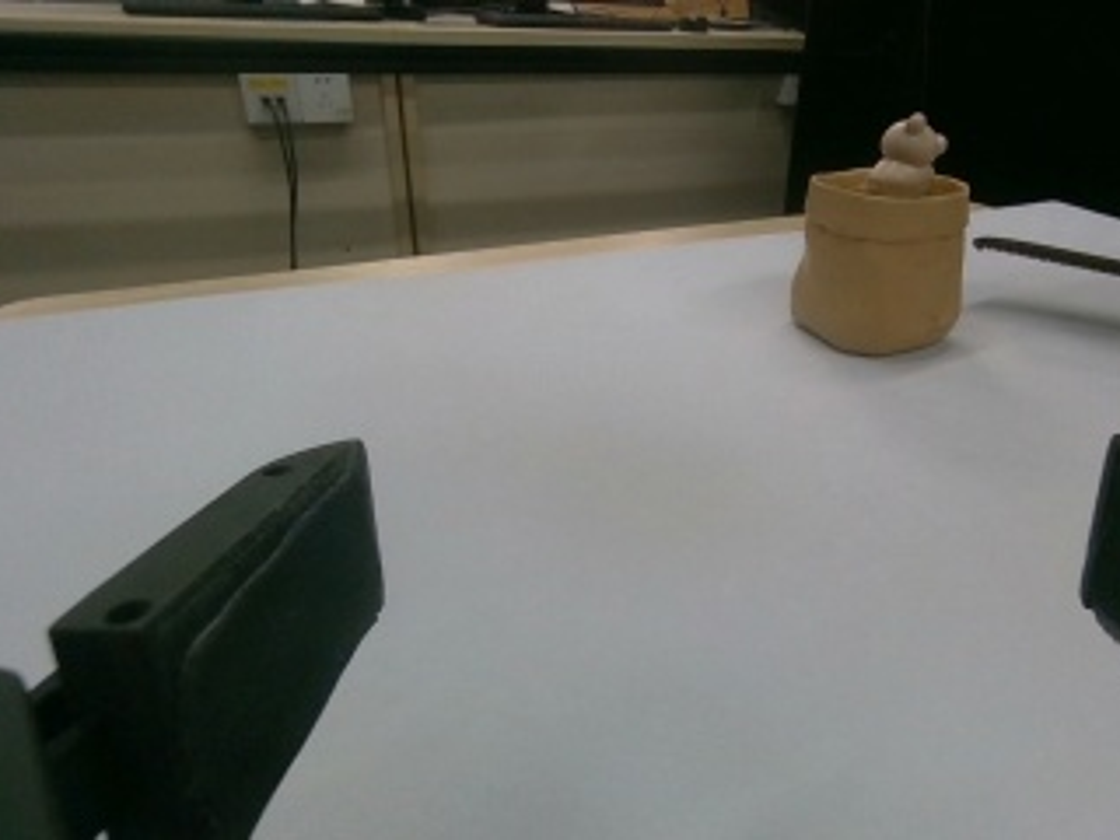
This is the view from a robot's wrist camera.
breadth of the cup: 2.9 inches
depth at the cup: 13.6 inches
